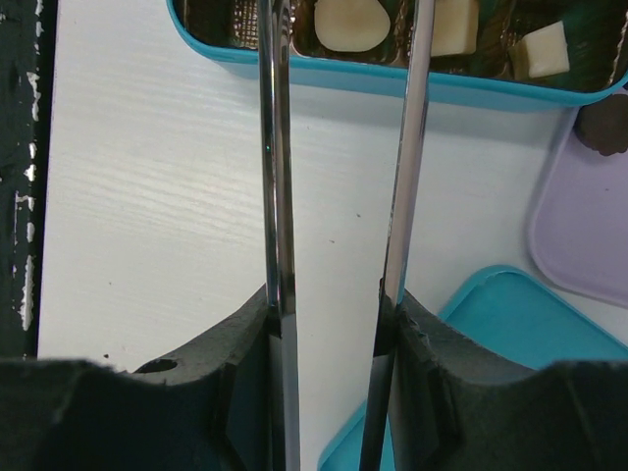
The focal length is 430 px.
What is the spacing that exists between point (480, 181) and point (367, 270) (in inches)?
3.08

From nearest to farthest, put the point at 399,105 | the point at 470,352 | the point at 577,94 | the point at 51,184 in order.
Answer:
1. the point at 470,352
2. the point at 577,94
3. the point at 399,105
4. the point at 51,184

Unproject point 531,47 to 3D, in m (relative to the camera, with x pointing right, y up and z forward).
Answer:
(0.093, 0.080, 0.174)

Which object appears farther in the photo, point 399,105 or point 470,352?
point 399,105

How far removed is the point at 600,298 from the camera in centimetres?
22.5

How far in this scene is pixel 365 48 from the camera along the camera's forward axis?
195mm

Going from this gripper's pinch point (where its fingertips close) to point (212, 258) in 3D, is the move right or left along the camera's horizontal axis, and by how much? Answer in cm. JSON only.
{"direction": "left", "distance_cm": 6.4}

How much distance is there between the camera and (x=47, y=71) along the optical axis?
0.748ft

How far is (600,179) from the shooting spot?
0.215m

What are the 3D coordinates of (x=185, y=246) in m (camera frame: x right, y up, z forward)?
(-0.072, -0.006, 0.244)

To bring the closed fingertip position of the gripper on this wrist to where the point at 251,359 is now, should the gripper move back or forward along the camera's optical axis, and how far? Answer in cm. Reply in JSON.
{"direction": "back", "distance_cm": 6.6}

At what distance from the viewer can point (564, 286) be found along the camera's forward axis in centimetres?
22.2

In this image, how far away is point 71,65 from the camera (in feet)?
0.745

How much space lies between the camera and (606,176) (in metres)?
0.215

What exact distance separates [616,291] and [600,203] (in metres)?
0.052

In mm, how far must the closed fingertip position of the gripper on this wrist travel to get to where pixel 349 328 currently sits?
106

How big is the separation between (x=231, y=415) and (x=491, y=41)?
7.32 inches

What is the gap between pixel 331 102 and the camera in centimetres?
22.0

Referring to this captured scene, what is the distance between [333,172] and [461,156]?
0.069 meters

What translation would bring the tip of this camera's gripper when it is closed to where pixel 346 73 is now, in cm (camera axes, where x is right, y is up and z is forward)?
(0.6, 8.1, 1.7)

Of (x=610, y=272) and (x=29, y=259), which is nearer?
(x=610, y=272)

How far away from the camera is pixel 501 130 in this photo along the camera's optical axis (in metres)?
0.216

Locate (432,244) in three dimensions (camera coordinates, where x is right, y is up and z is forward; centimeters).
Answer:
(6.6, -0.5, 23.3)

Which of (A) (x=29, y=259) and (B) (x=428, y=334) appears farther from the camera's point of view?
(A) (x=29, y=259)

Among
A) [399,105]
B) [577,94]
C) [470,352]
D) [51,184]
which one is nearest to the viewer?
[470,352]

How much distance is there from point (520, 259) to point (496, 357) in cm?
17.2

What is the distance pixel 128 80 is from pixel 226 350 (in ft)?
0.634
